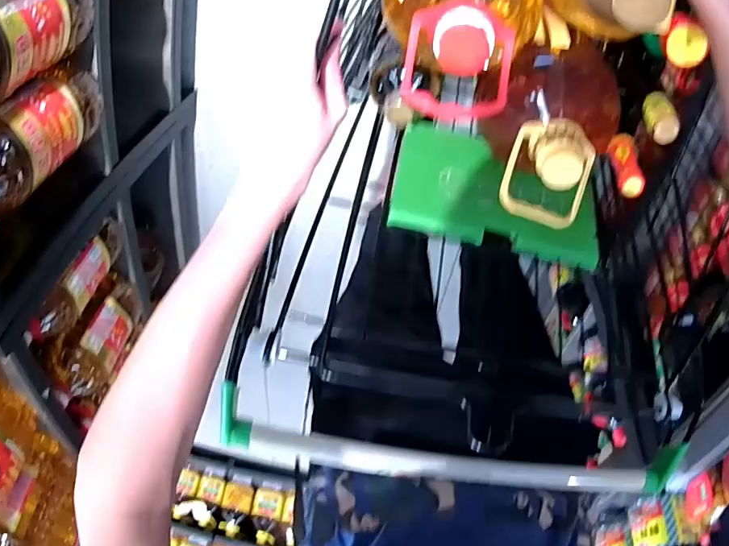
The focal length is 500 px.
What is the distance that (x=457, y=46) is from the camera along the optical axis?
0.344 m

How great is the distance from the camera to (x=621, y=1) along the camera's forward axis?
11.66 inches

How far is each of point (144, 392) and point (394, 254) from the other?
0.513 meters

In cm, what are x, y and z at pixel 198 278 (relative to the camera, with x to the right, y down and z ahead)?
(-10.9, 0.4, 31.2)

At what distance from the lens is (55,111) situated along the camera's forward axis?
63.2cm

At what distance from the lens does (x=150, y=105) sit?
3.394 feet

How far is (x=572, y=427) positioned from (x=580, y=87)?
0.474m

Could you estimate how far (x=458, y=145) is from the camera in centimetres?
58.5

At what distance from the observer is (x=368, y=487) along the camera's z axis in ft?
1.597

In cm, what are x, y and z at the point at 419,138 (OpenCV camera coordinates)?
(6.5, -16.5, 59.2)

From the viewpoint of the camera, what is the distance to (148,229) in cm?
128.9

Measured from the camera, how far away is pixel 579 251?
0.553 m

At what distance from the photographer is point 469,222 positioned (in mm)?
553

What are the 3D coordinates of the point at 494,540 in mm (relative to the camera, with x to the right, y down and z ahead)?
(118, 263, 422)
